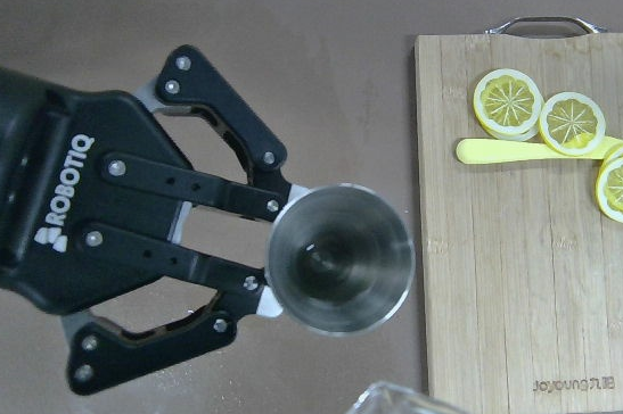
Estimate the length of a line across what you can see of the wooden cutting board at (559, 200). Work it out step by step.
Actual size ≈ 32.2 cm
Opposite edges: (551, 39), (570, 412)
Apparent size = √((570 − 551)² + (412 − 39)²) = 373 px
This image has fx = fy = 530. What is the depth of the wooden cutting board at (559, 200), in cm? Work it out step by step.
Distance from the camera = focal length × actual size ÷ apparent size = 530 × 32.2 ÷ 373 = 45.8 cm
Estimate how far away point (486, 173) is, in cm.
45.4
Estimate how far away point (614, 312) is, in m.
0.450
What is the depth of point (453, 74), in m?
0.460
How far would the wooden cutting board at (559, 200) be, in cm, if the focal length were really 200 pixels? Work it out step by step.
Distance from the camera = focal length × actual size ÷ apparent size = 200 × 32.2 ÷ 373 = 17.3 cm
